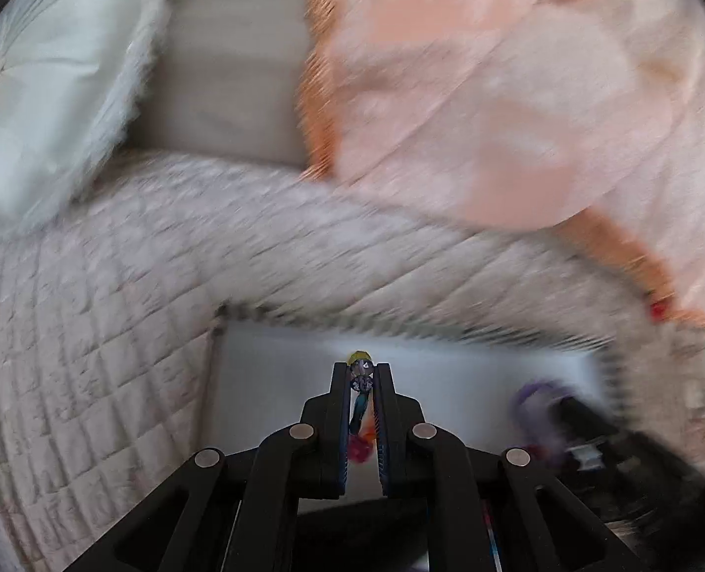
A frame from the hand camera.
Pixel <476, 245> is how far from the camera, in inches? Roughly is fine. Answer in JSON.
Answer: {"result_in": 12}
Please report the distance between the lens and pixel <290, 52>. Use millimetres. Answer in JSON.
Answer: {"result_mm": 226}
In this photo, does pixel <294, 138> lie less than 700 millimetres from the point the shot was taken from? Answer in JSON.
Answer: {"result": true}
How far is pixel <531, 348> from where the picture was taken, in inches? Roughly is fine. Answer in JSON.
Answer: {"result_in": 8}
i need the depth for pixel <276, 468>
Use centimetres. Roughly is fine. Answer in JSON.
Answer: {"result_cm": 6}
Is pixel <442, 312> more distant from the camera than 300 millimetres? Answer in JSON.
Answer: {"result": false}
